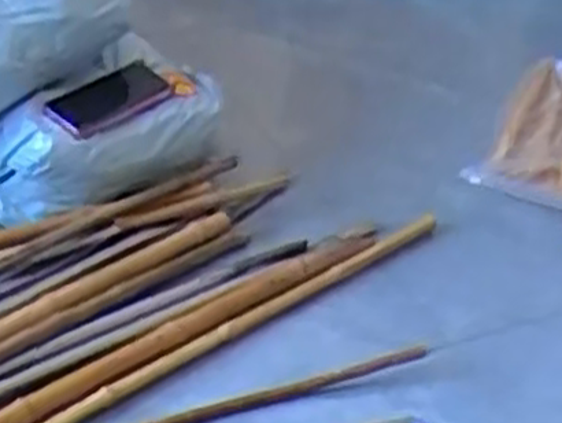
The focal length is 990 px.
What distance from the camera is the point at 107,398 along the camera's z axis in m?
1.021

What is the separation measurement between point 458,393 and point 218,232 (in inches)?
12.95

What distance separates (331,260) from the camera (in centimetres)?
118.0

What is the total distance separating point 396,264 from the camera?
1203 mm

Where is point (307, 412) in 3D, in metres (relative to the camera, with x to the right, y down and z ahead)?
(0.028, 0.212, 1.051)

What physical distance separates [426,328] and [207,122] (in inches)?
15.72

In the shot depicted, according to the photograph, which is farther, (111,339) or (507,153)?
(507,153)

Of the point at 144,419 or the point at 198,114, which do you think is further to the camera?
the point at 198,114

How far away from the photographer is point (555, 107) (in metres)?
1.369

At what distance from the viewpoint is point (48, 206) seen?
3.943 feet

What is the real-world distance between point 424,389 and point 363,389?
67mm

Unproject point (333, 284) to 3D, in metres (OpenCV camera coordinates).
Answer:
(0.061, 0.086, 1.171)

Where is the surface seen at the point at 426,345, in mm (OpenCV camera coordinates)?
(163, 150, 1135)

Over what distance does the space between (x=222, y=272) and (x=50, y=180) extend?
9.65 inches

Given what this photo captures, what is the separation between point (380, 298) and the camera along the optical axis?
1178mm

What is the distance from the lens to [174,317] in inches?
43.07

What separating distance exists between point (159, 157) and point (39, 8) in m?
0.233

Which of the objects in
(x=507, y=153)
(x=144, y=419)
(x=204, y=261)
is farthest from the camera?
(x=507, y=153)

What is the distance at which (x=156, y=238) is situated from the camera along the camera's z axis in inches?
46.54

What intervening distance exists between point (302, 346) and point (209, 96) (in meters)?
0.367

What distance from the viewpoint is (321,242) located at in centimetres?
120.6

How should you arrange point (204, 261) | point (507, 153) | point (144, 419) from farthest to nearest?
point (507, 153) → point (204, 261) → point (144, 419)

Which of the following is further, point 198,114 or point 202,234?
point 198,114
